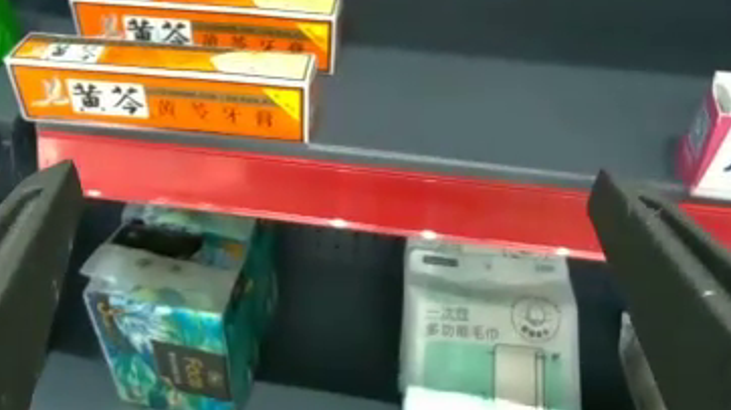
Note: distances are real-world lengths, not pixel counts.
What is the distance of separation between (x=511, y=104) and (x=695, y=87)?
0.439ft

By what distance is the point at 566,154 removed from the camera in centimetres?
41.1

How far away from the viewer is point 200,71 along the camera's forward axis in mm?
371

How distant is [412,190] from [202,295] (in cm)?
24.9

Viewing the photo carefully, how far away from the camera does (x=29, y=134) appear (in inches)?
15.83

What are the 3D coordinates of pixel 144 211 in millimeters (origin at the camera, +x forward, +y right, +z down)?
(625, -213, 6)

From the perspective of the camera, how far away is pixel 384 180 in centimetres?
39.0

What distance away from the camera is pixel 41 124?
1.298ft

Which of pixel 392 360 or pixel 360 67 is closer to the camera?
pixel 360 67

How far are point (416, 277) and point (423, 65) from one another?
304 millimetres

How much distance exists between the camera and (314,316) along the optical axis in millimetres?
800

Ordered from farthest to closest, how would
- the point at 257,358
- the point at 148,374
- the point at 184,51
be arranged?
the point at 257,358 → the point at 148,374 → the point at 184,51

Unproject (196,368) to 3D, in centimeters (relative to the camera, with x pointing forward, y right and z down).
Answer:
(60.0, -15.5, 15.1)

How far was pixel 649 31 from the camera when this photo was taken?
540 mm

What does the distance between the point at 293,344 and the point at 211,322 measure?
8.96 inches

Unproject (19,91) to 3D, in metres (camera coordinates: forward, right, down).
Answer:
(0.383, -0.208, -0.068)

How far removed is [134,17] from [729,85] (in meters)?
0.359

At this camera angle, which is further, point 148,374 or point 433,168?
point 148,374

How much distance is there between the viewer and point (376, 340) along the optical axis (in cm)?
78.1

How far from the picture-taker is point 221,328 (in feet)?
1.822

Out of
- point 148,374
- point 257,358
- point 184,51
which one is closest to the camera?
point 184,51

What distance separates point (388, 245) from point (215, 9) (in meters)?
0.458

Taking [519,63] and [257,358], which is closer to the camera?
[519,63]
